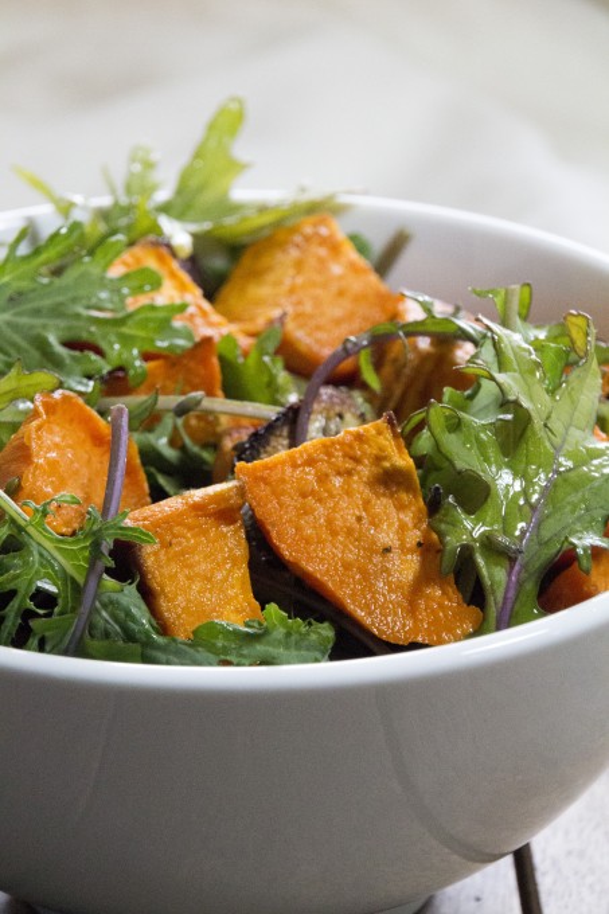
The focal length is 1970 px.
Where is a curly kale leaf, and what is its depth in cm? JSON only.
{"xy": [209, 639], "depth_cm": 30.5}
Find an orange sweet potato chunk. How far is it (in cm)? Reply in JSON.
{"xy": [359, 532], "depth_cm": 32.4}
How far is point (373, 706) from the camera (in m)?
0.281
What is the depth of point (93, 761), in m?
0.286
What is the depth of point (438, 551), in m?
0.327
